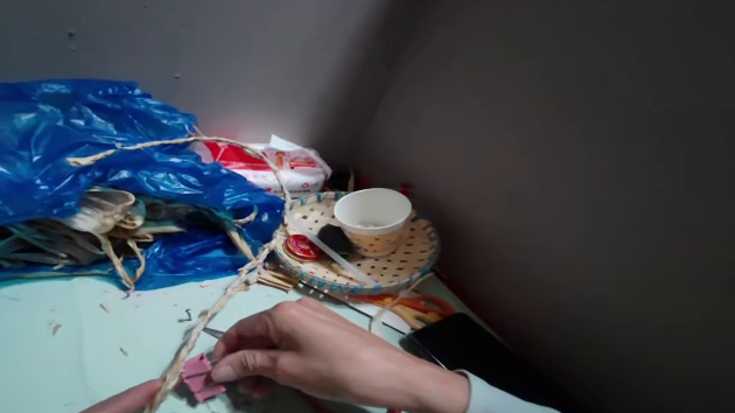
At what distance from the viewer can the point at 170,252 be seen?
29.6cm

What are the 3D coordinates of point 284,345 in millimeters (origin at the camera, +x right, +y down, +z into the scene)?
(-48, 112, 206)

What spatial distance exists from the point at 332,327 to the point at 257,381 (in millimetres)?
83

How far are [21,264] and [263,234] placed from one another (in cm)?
22.5

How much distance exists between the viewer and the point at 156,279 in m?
0.285

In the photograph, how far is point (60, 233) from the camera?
0.266 m

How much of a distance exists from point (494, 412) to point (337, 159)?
1.491ft

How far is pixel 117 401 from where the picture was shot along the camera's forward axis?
161mm

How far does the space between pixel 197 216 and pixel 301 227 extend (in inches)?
4.82

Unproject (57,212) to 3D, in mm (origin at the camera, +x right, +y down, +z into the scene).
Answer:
(-221, 3, 217)

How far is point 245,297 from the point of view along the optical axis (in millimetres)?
316

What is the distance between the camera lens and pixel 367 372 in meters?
0.184

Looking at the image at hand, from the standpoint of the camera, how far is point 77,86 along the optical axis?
1.012ft

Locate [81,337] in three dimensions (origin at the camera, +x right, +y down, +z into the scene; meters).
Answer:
(-0.212, 0.132, 0.221)

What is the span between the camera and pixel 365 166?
1.956 feet

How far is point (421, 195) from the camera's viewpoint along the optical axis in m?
0.477

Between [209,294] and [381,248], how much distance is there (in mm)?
190
